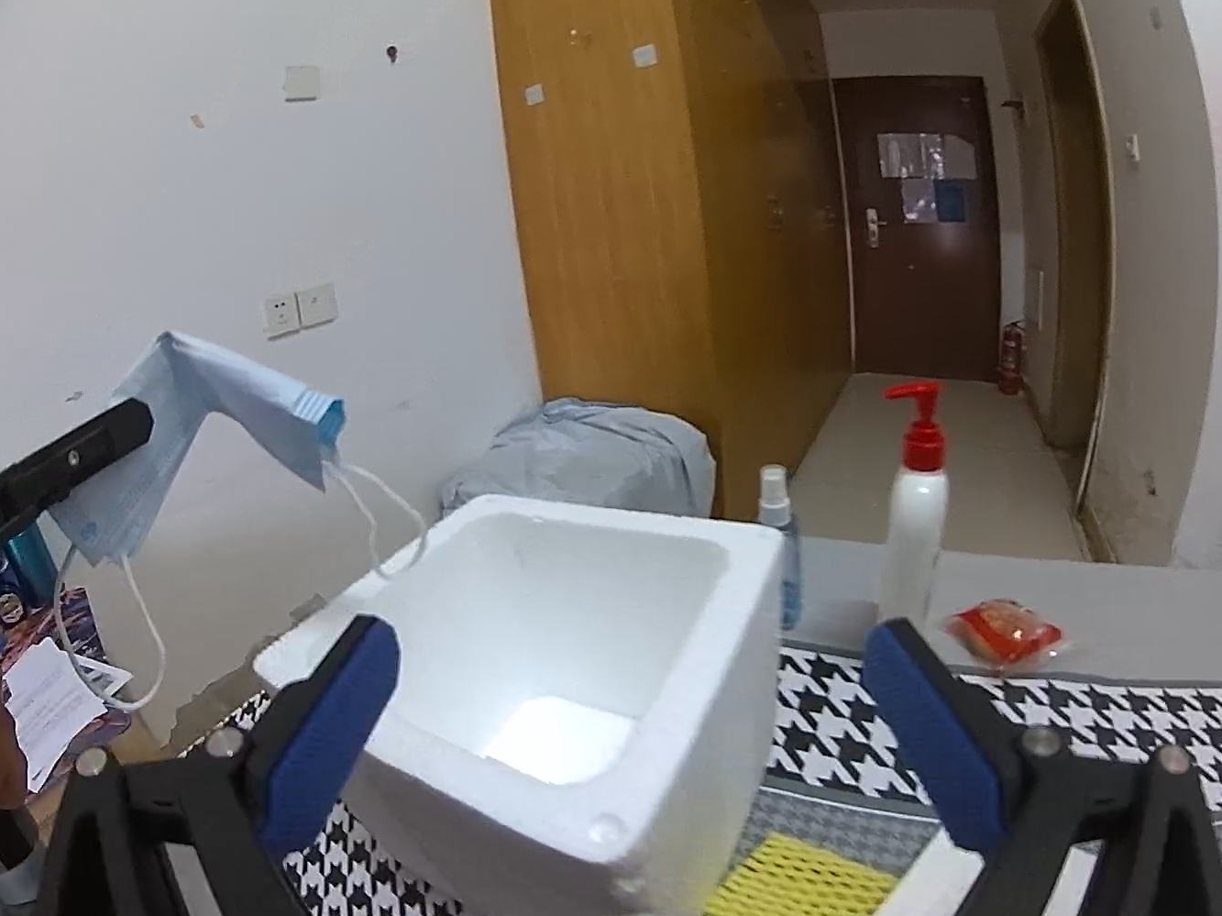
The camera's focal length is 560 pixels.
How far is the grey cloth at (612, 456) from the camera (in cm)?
151.8
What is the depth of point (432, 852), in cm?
18.0
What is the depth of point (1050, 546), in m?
1.554
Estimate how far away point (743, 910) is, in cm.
19.7
